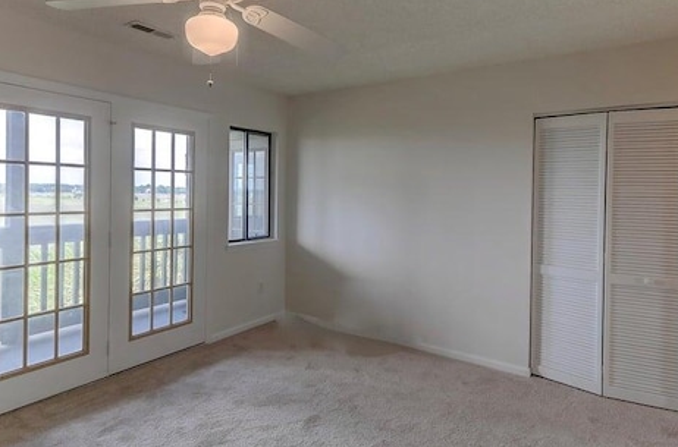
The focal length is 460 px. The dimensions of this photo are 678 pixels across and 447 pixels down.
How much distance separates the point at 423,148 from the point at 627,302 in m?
1.90

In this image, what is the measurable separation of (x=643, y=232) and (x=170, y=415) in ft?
11.0

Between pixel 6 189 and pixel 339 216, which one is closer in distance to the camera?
pixel 6 189

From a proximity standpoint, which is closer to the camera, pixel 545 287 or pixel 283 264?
pixel 545 287

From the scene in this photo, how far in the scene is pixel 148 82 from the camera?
11.3ft

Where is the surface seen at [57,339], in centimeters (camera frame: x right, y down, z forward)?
(-192, 79, 300)

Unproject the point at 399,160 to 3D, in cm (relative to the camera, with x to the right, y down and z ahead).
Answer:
(55, -59, 426)

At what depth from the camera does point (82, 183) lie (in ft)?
10.0

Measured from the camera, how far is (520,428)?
9.50 ft

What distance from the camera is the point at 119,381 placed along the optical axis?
128 inches

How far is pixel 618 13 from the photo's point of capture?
8.81ft

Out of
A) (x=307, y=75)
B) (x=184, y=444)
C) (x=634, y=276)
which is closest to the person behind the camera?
(x=184, y=444)

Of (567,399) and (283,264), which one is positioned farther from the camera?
(283,264)

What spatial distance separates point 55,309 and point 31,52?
169cm

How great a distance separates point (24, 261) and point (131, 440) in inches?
51.3

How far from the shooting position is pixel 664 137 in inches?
125

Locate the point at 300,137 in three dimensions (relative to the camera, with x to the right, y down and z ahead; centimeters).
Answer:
(-43, -94, 486)

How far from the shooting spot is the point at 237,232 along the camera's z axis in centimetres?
459

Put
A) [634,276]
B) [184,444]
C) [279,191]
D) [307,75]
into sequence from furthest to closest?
1. [279,191]
2. [307,75]
3. [634,276]
4. [184,444]

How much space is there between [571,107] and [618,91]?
293 millimetres

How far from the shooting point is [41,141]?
2787 millimetres

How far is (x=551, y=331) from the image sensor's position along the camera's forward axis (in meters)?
3.69

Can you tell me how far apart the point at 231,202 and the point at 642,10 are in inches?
137
